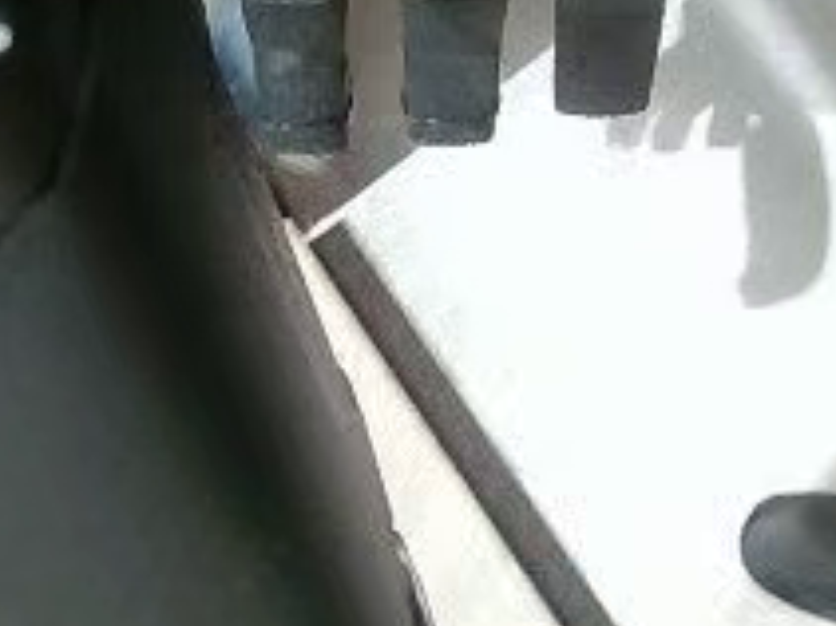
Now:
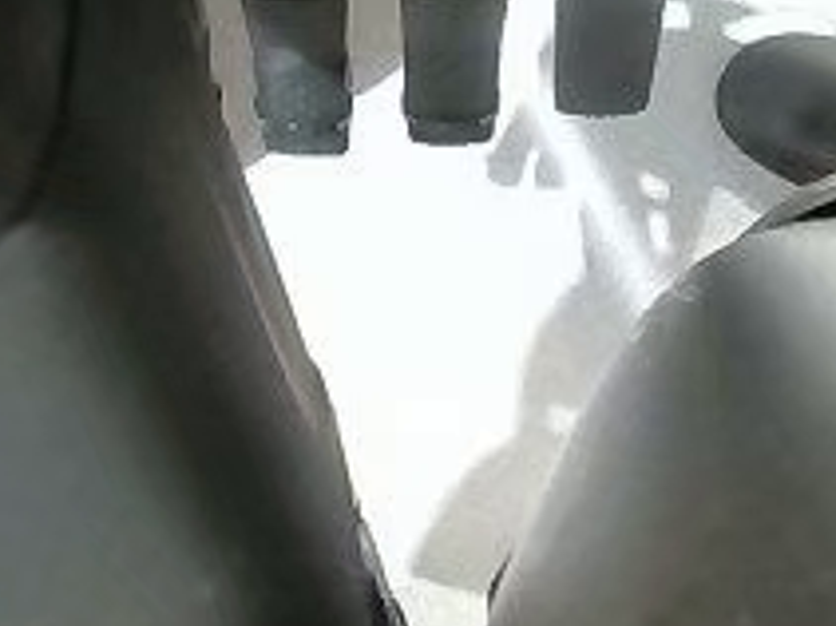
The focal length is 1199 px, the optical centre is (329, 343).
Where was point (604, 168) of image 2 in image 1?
[824, 82]
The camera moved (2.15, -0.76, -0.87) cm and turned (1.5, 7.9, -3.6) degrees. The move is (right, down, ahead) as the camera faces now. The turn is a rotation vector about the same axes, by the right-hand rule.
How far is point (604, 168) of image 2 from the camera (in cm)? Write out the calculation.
Match in image 1: (824, 82)
Lens distortion: small
With the camera's turn undone = (824, 82) rotated by (-1.5, -7.9, 3.6) degrees = (651, 151)
Shift in x = 651 − 604 = 47 px
Pixels from centre = 651 − 329 = 322 px
Depth = (focal length × move right − pixels from centre × move ahead) ÷ shift = (1199 × 2.15 − 322 × (-0.87)) ÷ 47 = (2577.85 − (-280.14)) ÷ 47 = 2857.99 ÷ 47 = 60.8 cm
